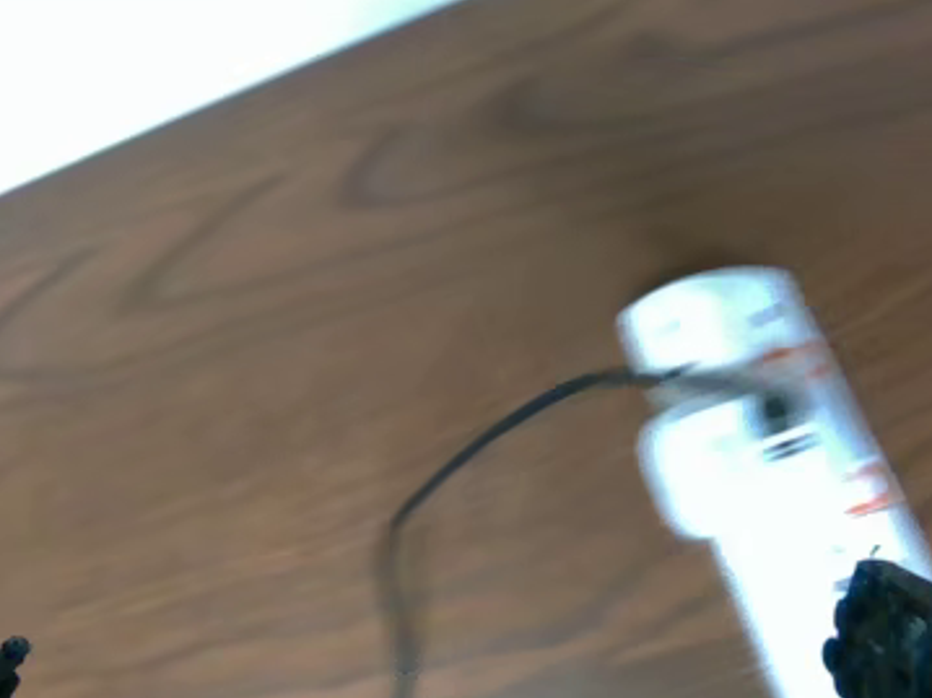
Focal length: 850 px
Looking down the gripper's axis, the fingertips are behind the white power strip by seven inches.
From the hand's current position, the white power strip is to the right.
